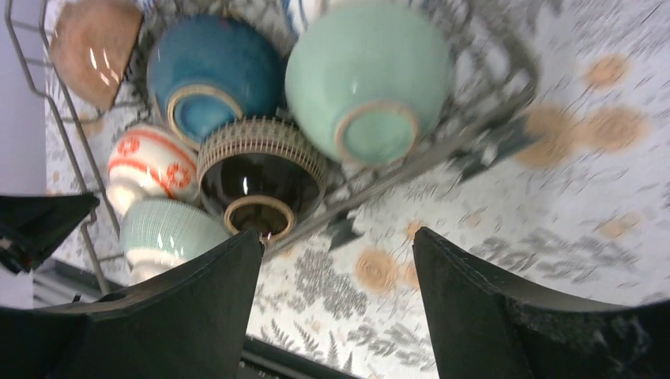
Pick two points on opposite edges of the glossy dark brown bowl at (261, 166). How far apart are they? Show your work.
Physical size ≈ 8.8 cm
Edge pixels: (217, 132), (299, 220)
Apparent size = sqrt((299 - 217)^2 + (220 - 132)^2) = 120 px
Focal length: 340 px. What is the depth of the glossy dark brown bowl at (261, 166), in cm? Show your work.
Distance from the camera = focal length * physical size / apparent size = 340 * 8.8 / 120 = 24.9 cm
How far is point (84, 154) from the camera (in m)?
0.525
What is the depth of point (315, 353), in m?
0.349
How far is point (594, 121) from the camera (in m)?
0.231
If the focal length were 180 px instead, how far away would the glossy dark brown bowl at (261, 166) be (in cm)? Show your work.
Distance from the camera = focal length * physical size / apparent size = 180 * 8.8 / 120 = 13.2 cm
